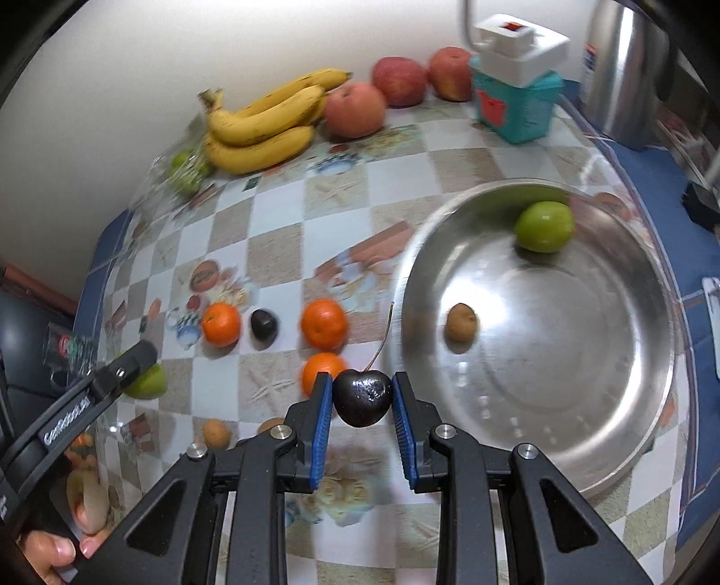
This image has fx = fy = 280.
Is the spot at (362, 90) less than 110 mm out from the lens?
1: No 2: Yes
1
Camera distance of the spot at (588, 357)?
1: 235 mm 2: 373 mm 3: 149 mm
3
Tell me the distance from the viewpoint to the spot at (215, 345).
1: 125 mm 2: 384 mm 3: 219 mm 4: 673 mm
3
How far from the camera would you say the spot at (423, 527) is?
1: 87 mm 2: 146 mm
2
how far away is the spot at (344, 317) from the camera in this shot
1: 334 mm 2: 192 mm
2
